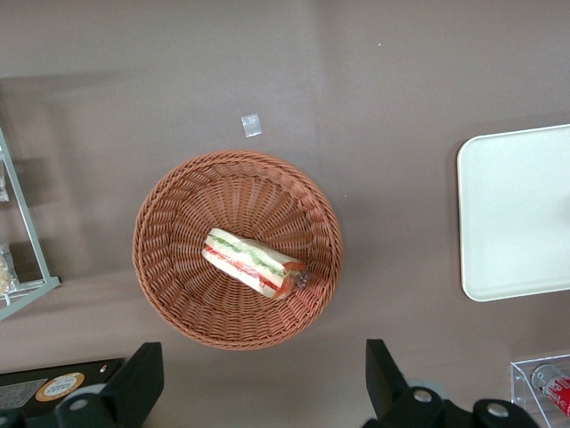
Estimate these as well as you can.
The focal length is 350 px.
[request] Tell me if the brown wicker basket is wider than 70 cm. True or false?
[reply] False.
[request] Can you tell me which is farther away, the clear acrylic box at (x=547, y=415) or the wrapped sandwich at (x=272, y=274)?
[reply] The clear acrylic box.
